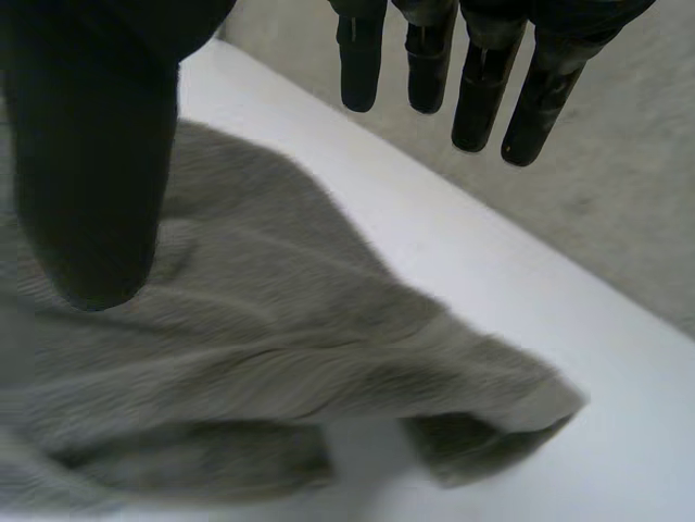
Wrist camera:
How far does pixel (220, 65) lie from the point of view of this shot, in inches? 29.0
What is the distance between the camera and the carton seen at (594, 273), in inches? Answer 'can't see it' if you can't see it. can't see it
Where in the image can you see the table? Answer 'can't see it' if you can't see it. (565, 326)
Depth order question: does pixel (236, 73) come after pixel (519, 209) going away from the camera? Yes
